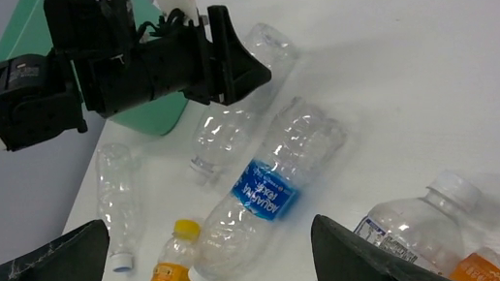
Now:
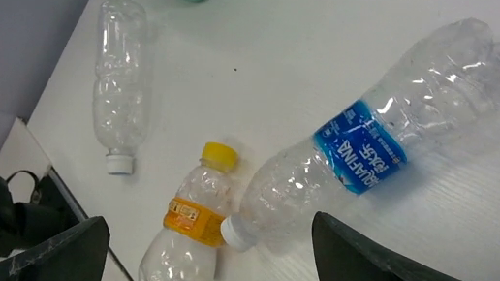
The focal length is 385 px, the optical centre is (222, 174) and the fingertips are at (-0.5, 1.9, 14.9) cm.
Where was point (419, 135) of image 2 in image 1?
[289, 168]
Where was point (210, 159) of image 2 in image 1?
[179, 231]
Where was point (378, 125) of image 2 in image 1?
[261, 169]
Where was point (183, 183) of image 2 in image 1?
[162, 253]
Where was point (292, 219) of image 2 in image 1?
[233, 252]
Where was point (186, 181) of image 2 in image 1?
[163, 250]
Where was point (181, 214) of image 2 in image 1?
[161, 273]
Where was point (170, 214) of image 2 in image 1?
[154, 276]
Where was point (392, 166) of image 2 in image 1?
[280, 193]
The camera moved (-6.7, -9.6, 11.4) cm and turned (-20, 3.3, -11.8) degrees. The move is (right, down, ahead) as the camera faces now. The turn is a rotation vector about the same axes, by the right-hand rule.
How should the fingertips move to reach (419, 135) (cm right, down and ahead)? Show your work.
Match in image 1: (289, 168)
Lens distortion: small
Without the rotation = (289, 168) rotated by (20, -3.3, 11.8) degrees = (284, 42)
Disparity in x = 284 - 419 = -135 px
Pixels from centre = 284 - 222 = 62 px
Depth = (focal length · move right - pixels from centre · move ahead) / disparity = (385 · (-6.7) - 62 · 11.4) / (-135) = (-2579.5 - 706.8) / (-135) = -3286.3 / (-135) = 24.3 cm
Right of the camera = (x - centre x) · depth / focal length = (419 - 222) · 24.3 / 385 = 12.4 cm
Down from the camera = (y - centre y) · depth / focal length = (135 - 174) · 24.3 / 385 = -2.5 cm
Offset = (right, down, depth) - fingertips = (12.4, -2.5, 24.3) - (-0.5, 1.9, 14.9) = (12.9, -4.4, 9.4) cm
Between the fingers? no
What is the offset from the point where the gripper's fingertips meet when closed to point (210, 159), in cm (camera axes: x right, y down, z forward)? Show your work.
Match in image 1: (179, 231)
Lens distortion: small
Without the rotation = (179, 231) rotated by (20, -3.3, 11.8) degrees = (159, 83)
Disparity in y = 83 - 159 = -76 px
Pixels from centre = 83 - 174 = -91 px
Depth = (focal length · move down - pixels from centre · move ahead) / disparity = (385 · (-9.6) - (-91) · 11.4) / (-76) = (-3696 - (-1037.4)) / (-76) = -2658.6 / (-76) = 35.0 cm
Right of the camera = (x - centre x) · depth / focal length = (210 - 222) · 35.0 / 385 = -1.1 cm
Down from the camera = (y - centre y) · depth / focal length = (159 - 174) · 35.0 / 385 = -1.4 cm
Offset = (right, down, depth) - fingertips = (-1.1, -1.4, 35.0) - (-0.5, 1.9, 14.9) = (-0.6, -3.3, 20.1) cm
Between the fingers? no
